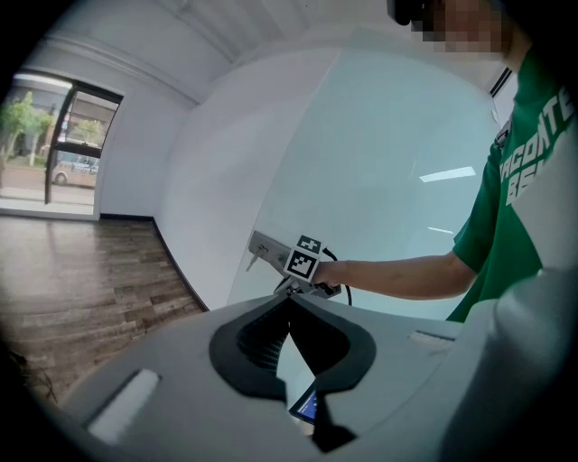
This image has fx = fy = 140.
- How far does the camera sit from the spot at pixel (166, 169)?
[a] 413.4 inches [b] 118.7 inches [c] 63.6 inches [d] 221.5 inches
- c
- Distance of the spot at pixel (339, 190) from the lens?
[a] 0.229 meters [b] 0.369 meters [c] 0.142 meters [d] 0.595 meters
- d
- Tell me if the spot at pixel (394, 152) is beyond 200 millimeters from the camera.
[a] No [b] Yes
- b
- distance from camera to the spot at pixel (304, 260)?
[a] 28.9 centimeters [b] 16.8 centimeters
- a
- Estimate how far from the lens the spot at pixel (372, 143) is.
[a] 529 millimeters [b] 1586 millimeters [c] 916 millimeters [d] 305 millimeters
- a
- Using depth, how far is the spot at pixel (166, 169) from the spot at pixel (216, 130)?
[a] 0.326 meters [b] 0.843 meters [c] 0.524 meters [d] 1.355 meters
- d
